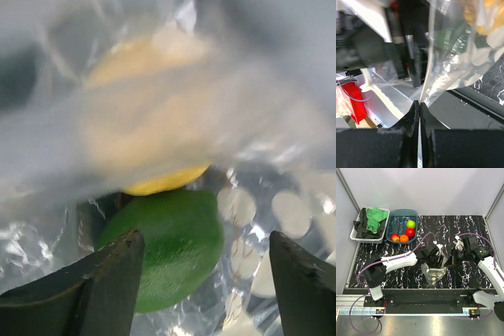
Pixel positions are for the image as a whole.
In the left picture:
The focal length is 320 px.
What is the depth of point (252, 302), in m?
0.285
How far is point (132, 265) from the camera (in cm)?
12.3
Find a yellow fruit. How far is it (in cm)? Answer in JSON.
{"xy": [153, 116], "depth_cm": 20.3}
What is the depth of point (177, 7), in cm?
19.1
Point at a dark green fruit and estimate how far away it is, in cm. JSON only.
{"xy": [166, 243], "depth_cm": 18.0}
